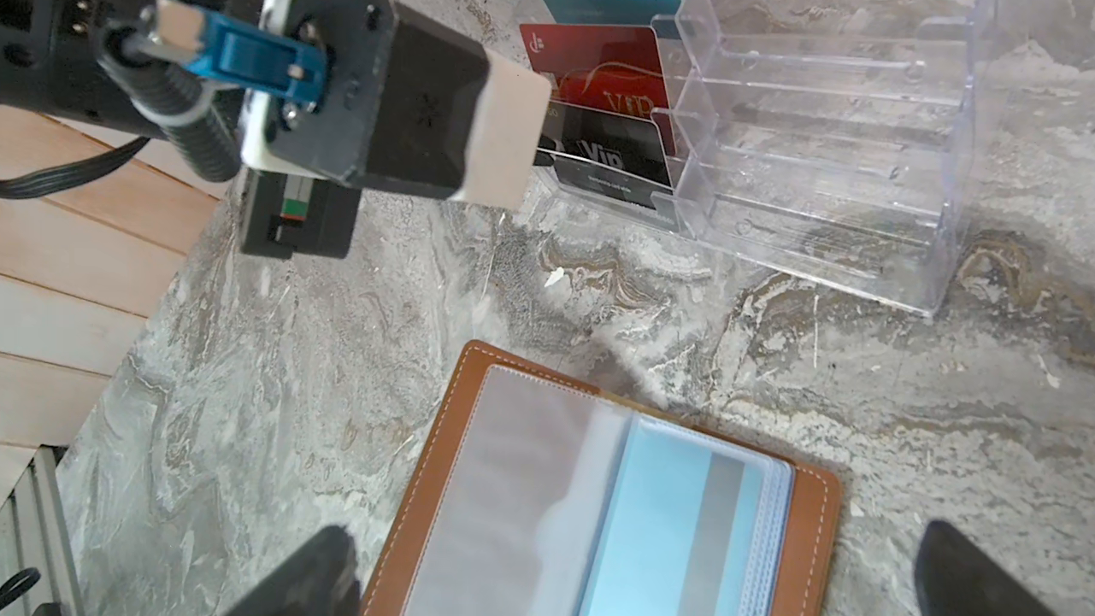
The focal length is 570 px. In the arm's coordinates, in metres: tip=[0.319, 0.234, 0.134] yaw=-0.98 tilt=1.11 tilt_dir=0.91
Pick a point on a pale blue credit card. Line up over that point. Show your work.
Pale blue credit card: pixel (650, 570)
Where the gripper would land: (819, 576)
Error right in the picture ≈ -0.057 m
Error up in the picture ≈ 0.003 m
Picture right, in the arm's axes = (cos(yaw), sin(yaw)) = (cos(-0.98), sin(-0.98)) = (0.557, -0.830)
Picture up, in the arm's axes = (-sin(yaw), cos(yaw)) = (0.830, 0.557)
Move = error right · picture right + error up · picture up = -0.057 · (0.557, -0.830) + 0.003 · (0.830, 0.557) = (-0.029, 0.049) m
Goal = tip + move = (0.319, 0.234) + (-0.029, 0.049) = (0.290, 0.283) m
Length of the move = √((-0.029)² + 0.049²) = 0.057 m
Lined up to begin with (within 0.02 m)? 0.057 ≥ 0.02, so no
